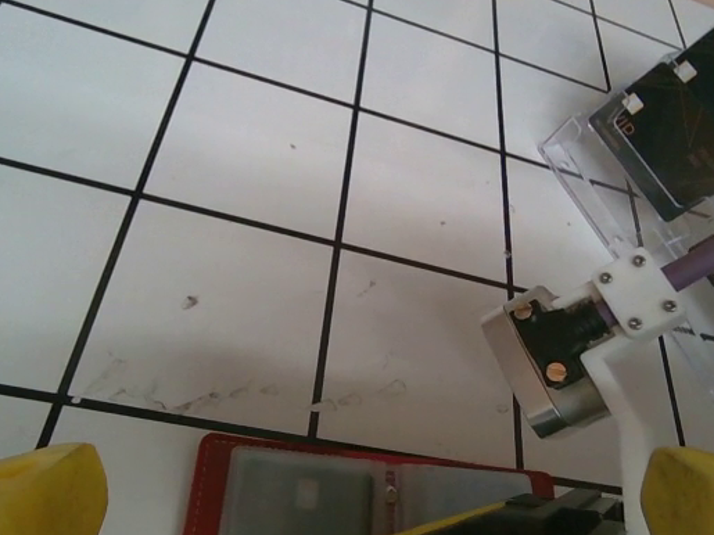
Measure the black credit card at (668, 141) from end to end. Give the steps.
Actual span ≈ 8.2 cm
Edges: (628, 89), (709, 194)
Apparent span = sqrt((709 - 628)^2 + (194 - 89)^2) = 133 px
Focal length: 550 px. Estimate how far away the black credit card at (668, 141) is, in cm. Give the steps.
Distance from the camera = focal length * actual span / apparent span = 550 * 8.2 / 133 = 33.9 cm
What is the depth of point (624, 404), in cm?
14.0
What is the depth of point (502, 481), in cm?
24.7
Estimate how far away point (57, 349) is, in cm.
21.7
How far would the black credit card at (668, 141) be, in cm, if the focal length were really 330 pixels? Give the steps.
Distance from the camera = focal length * actual span / apparent span = 330 * 8.2 / 133 = 20.3 cm
